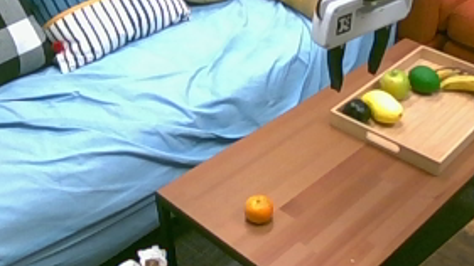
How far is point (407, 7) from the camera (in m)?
1.117
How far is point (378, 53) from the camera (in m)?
1.136
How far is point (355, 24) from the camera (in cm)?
104.5
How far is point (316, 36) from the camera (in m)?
1.025
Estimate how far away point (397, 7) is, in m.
1.099
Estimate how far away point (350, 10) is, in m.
1.025
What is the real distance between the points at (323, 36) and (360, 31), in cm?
7.8
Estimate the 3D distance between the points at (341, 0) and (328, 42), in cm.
6.7
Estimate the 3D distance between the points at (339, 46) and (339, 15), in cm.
6.2
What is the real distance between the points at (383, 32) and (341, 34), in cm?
11.6
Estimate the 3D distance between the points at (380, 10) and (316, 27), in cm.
12.2
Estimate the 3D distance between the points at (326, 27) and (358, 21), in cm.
6.9
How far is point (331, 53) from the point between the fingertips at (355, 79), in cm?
9.2
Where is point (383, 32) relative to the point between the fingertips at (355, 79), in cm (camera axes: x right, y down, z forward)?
4.5, -7.8, -2.6
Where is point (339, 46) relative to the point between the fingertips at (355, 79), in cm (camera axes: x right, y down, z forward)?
-3.3, -4.9, -8.9
